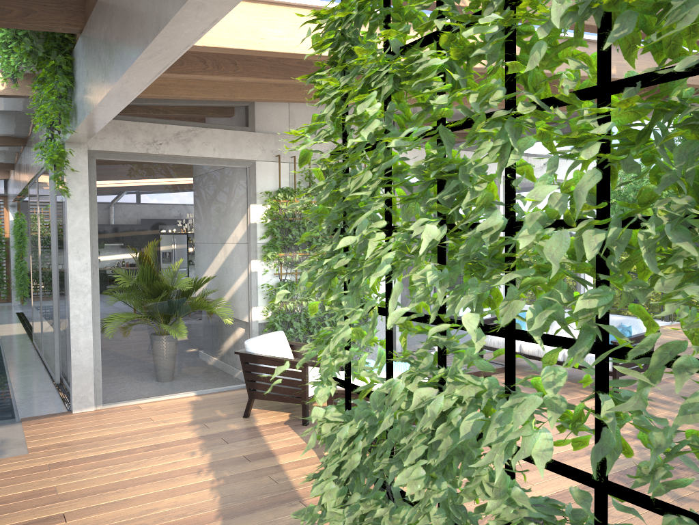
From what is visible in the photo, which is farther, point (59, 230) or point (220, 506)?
point (59, 230)

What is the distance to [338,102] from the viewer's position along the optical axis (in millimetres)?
1630

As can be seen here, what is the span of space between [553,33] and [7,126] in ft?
33.8

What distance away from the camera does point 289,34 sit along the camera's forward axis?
4.78 m

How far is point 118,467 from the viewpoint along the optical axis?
4.64m

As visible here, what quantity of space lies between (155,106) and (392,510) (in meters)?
5.92

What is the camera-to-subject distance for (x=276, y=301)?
1.59 m

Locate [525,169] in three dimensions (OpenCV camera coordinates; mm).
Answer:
(335, -176, 1153)

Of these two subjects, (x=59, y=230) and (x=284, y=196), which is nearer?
(x=284, y=196)

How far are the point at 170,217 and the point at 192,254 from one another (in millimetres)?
466

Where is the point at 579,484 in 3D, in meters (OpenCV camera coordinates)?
(1.61, 1.55, 4.24)

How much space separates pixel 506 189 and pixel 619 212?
0.24 m

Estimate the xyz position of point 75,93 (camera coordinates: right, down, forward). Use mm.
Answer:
(-2375, -1464, 5245)

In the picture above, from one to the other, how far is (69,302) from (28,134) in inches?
202

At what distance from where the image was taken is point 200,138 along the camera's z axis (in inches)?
264

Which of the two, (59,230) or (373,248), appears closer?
(373,248)

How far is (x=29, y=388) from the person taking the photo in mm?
7266

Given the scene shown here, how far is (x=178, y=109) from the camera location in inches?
261

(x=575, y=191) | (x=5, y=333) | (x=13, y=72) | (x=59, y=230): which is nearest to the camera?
(x=575, y=191)

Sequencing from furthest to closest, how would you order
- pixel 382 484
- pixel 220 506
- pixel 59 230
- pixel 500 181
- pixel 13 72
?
pixel 59 230 > pixel 13 72 > pixel 220 506 > pixel 382 484 > pixel 500 181

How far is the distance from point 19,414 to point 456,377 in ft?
20.5

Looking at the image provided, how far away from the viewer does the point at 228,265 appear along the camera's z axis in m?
6.97

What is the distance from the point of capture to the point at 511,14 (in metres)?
1.06
